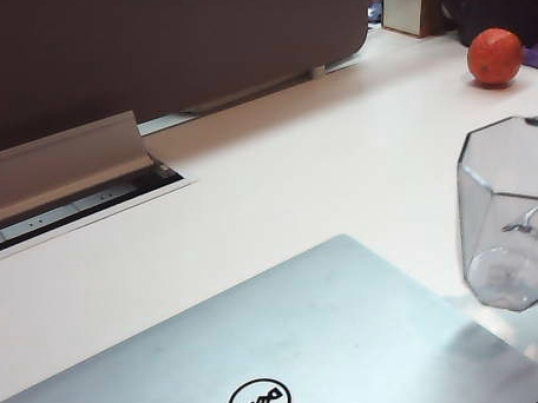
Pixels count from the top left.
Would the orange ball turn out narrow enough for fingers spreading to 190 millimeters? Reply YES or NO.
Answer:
YES.
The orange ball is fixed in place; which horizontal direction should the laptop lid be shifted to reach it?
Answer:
Right.
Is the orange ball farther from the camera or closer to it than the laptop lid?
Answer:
Farther.
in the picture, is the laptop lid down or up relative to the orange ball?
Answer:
Down.
